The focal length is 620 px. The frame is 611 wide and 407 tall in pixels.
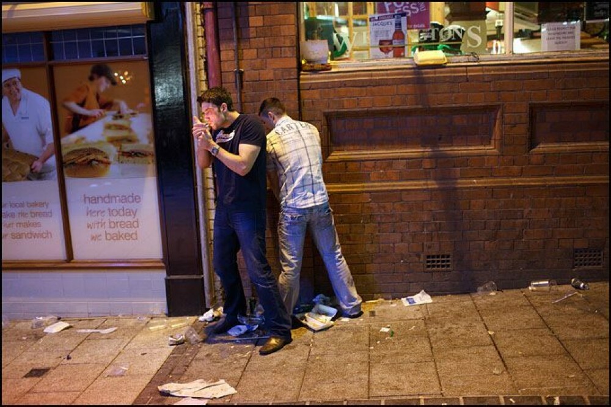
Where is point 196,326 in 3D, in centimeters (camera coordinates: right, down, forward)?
(-106, 119, 600)

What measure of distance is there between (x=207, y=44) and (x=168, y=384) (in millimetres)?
3126

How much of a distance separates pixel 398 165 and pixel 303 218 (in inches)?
47.3

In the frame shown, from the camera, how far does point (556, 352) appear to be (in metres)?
4.76

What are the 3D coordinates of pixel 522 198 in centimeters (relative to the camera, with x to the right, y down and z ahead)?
(212, -5, 605)

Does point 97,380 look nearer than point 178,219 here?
Yes

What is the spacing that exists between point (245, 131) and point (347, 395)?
2.30 m

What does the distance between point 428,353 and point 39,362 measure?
3409 mm

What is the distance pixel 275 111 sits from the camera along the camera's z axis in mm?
5594

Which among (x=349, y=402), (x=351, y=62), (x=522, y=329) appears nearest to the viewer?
(x=349, y=402)

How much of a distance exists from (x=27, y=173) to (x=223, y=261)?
2.51 meters

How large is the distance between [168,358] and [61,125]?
8.86 feet

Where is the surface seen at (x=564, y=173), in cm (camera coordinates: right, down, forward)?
(254, -29, 604)

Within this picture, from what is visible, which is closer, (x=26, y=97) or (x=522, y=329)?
(x=522, y=329)

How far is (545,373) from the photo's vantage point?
14.5 ft

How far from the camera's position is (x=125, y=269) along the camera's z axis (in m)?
6.36

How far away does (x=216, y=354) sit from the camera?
17.5 ft

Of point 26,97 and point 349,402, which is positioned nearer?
point 349,402

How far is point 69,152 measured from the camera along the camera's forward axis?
637cm

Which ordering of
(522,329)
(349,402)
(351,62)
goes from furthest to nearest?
(351,62) > (522,329) > (349,402)

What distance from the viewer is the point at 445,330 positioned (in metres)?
5.39

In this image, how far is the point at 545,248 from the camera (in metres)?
6.12

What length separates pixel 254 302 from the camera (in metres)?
6.15
